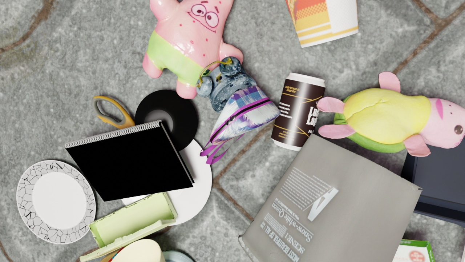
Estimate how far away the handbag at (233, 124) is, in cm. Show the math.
Opposite edges: (200, 155), (272, 102)
True span ≈ 16.1 cm
Apparent span = √((272 − 200)² + (155 − 102)²) = 89 px
Focal length ≈ 330 px
Depth = focal length × true span ÷ apparent span = 330 × 16.1 ÷ 89 = 59.7 cm
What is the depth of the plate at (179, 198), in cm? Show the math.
Opposite edges: (125, 205), (198, 143)
True span ≈ 19.6 cm
Apparent span = √((198 − 125)² + (205 − 143)²) = 96 px
Depth = focal length × true span ÷ apparent span = 330 × 19.6 ÷ 96 = 67.4 cm
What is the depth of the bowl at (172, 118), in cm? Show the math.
Opposite edges: (142, 100), (196, 133)
True span ≈ 11.8 cm
Apparent span = √((196 − 142)² + (133 − 100)²) = 63 px
Depth = focal length × true span ÷ apparent span = 330 × 11.8 ÷ 63 = 61.8 cm
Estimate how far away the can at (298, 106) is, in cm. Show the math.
Opposite edges: (308, 75), (289, 149)
True span ≈ 13.6 cm
Apparent span = √((308 − 289)² + (149 − 75)²) = 76 px
Depth = focal length × true span ÷ apparent span = 330 × 13.6 ÷ 76 = 59.1 cm
